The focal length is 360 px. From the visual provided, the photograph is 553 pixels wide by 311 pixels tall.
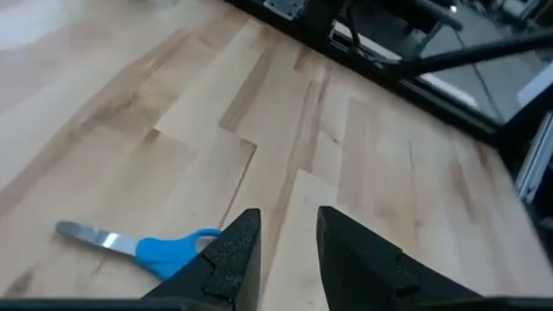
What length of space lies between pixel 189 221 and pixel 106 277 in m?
0.066

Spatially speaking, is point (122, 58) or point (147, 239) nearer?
point (147, 239)

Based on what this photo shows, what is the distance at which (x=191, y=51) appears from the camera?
0.403 m

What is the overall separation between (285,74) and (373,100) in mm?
143

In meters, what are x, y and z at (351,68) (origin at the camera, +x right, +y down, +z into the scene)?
(0.114, -0.135, 0.565)

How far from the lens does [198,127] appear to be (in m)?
0.321

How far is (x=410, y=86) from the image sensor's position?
1.872ft

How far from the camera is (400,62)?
562 mm

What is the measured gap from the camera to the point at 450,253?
0.355 m

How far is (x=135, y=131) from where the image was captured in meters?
0.284

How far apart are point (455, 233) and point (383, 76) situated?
275 millimetres

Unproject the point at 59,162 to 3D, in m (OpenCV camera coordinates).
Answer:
(-0.147, 0.005, 0.234)

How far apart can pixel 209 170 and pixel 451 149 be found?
0.380m

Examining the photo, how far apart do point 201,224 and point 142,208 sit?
42 mm

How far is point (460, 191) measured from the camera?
450 millimetres

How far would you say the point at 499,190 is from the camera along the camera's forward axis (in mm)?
498

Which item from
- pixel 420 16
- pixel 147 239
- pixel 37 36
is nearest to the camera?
pixel 147 239

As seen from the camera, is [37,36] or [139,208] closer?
[139,208]

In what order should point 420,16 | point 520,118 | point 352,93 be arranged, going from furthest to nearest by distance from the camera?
point 420,16, point 520,118, point 352,93

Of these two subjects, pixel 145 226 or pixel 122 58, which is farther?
pixel 122 58

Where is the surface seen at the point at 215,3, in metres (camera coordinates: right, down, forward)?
(-0.089, -0.219, 0.516)

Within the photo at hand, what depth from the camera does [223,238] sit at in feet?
0.266

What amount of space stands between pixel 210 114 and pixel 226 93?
0.146 ft
